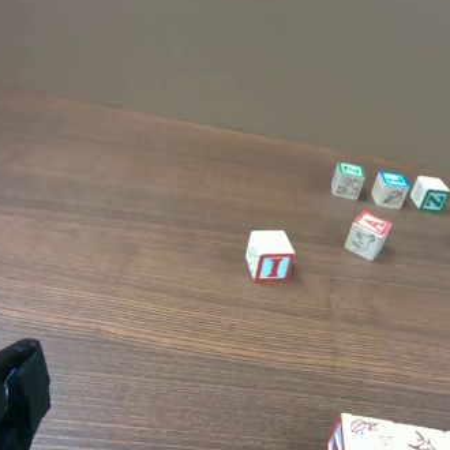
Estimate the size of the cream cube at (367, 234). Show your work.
True span: about 3.8 cm
Edges: (358, 254), (376, 218)
Apparent span = sqrt((376 - 358)^2 + (254 - 218)^2) = 40 px
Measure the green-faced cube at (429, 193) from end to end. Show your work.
True span: about 4.2 cm
Edges: (413, 188), (448, 200)
Apparent span = sqrt((448 - 413)^2 + (200 - 188)^2) = 37 px
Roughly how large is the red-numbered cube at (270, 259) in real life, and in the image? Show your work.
True span: about 4.1 cm
Edges: (270, 231), (270, 281)
Apparent span = 281 - 231 = 50 px
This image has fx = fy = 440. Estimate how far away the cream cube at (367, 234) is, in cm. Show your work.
Depth = focal length * true span / apparent span = 440 * 3.8 / 40 = 41.8 cm
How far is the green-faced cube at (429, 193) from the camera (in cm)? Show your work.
Depth = focal length * true span / apparent span = 440 * 4.2 / 37 = 49.9 cm
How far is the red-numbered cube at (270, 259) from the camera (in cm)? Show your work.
Depth = focal length * true span / apparent span = 440 * 4.1 / 50 = 36.1 cm
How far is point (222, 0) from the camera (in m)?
0.534
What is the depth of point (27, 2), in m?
0.542
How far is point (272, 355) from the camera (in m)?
0.300
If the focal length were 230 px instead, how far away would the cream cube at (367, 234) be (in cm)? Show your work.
Depth = focal length * true span / apparent span = 230 * 3.8 / 40 = 21.9 cm
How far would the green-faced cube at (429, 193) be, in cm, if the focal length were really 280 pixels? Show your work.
Depth = focal length * true span / apparent span = 280 * 4.2 / 37 = 31.8 cm
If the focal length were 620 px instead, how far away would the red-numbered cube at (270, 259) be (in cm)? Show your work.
Depth = focal length * true span / apparent span = 620 * 4.1 / 50 = 50.8 cm
